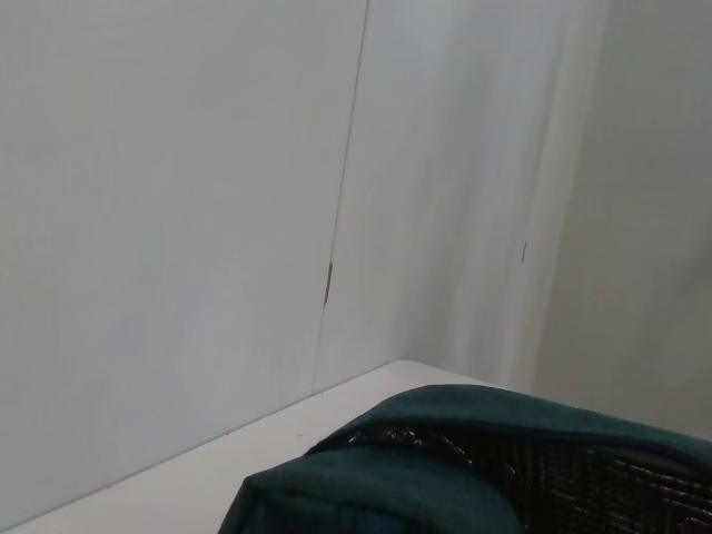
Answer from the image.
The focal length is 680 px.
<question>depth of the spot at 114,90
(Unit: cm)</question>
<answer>40.5 cm</answer>
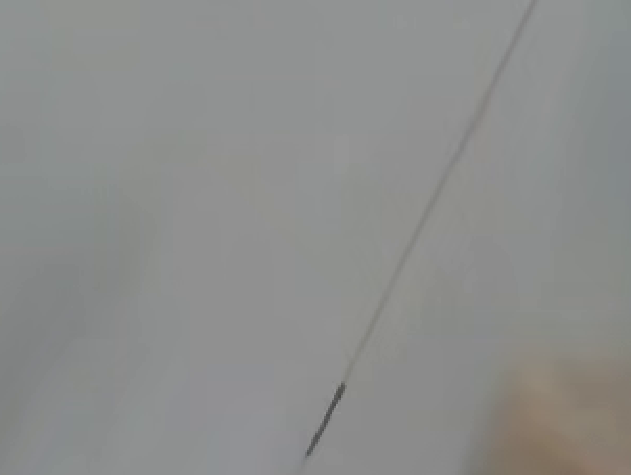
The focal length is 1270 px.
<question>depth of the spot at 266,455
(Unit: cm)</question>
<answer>60.2 cm</answer>
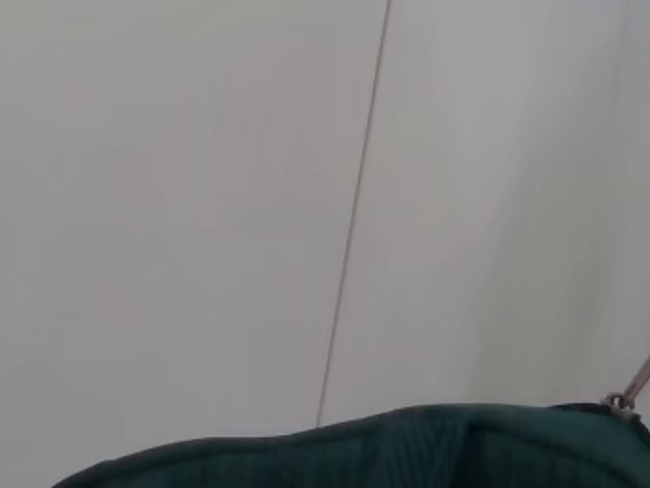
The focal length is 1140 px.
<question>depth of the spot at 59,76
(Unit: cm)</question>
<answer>51.0 cm</answer>
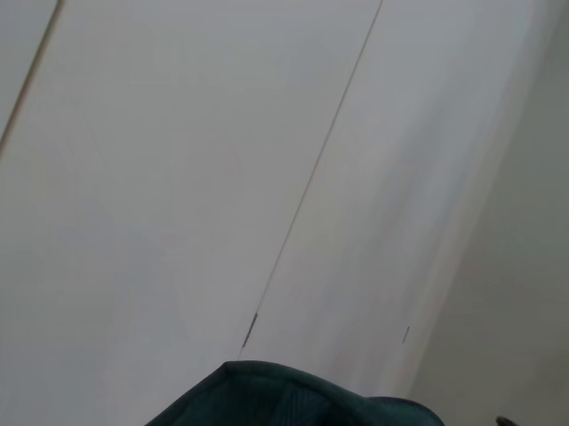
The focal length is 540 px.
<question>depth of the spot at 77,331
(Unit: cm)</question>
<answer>40.1 cm</answer>
